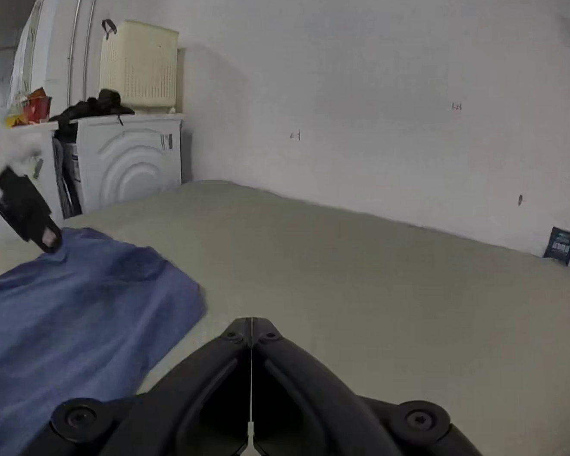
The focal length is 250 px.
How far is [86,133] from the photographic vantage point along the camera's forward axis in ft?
2.18

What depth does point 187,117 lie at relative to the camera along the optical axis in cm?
122.1

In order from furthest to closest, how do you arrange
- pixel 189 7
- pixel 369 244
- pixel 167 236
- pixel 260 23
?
pixel 189 7 → pixel 260 23 → pixel 369 244 → pixel 167 236

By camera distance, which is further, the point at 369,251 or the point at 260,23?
the point at 260,23

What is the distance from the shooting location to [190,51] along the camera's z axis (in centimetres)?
106.4

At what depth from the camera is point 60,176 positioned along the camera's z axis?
2.129 ft

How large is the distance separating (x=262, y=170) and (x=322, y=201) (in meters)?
0.32

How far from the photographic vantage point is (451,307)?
1.326 ft

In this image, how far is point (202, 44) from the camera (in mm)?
1017

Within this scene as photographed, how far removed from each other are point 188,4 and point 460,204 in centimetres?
172.7

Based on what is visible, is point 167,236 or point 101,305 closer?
point 101,305

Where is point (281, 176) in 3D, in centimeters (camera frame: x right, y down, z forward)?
(-1.5, -23.1, 109.4)

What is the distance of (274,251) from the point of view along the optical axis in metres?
0.57

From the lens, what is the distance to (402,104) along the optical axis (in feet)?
2.55

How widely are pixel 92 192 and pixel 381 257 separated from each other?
3.392 feet

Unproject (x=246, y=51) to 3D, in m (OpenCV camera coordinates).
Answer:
(-0.161, -0.829, 0.945)

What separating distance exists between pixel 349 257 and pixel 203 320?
369 mm

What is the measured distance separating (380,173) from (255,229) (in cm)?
54.8

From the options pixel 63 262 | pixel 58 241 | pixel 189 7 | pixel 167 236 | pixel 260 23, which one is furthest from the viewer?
pixel 189 7

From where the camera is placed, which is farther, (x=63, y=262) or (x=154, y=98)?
(x=154, y=98)

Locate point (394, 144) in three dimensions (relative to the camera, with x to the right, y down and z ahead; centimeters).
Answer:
(42.3, -30.6, 84.1)

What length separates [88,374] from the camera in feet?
0.65

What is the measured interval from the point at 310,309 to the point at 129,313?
289 millimetres
